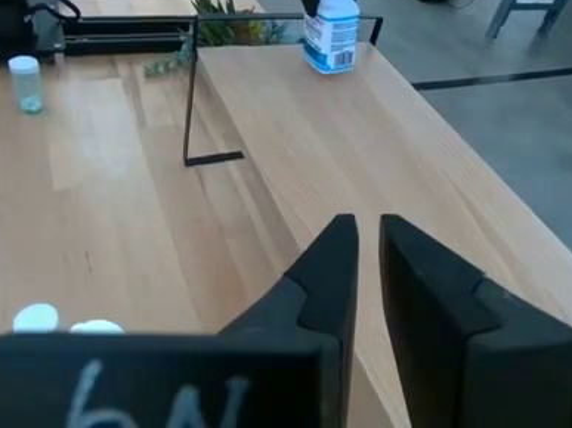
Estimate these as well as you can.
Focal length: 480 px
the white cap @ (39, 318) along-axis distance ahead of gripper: 16 centimetres
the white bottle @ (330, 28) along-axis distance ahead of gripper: 34 centimetres
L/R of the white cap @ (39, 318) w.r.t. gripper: left
